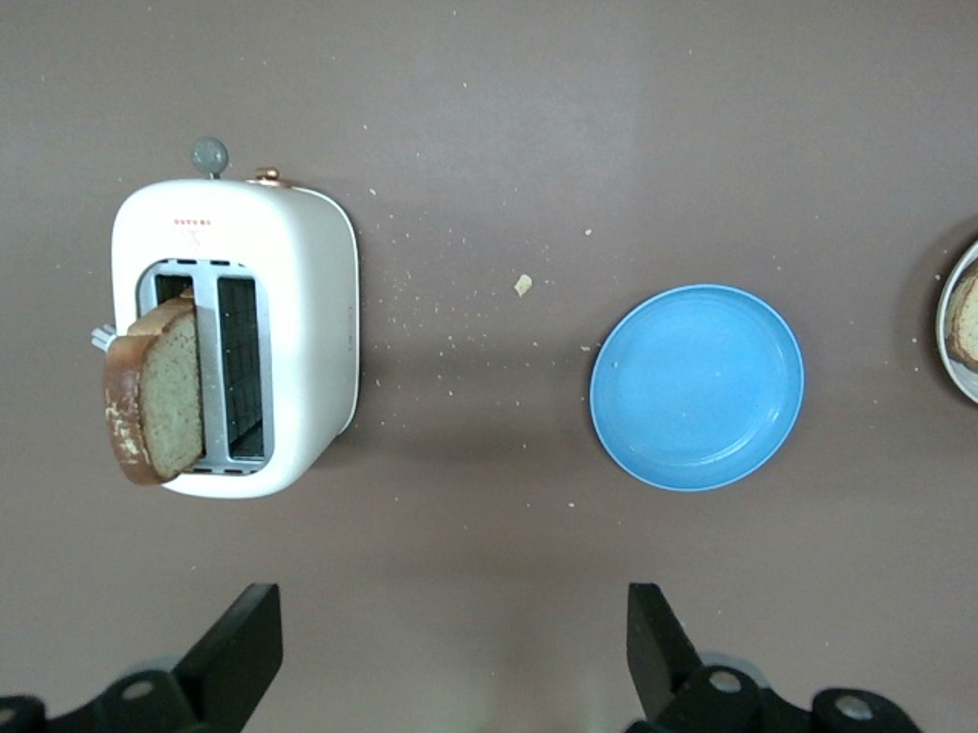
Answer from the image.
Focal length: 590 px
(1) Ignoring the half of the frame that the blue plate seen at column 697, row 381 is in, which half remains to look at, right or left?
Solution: Left
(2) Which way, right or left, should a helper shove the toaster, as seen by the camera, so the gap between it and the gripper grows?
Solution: Left
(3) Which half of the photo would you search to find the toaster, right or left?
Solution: Left
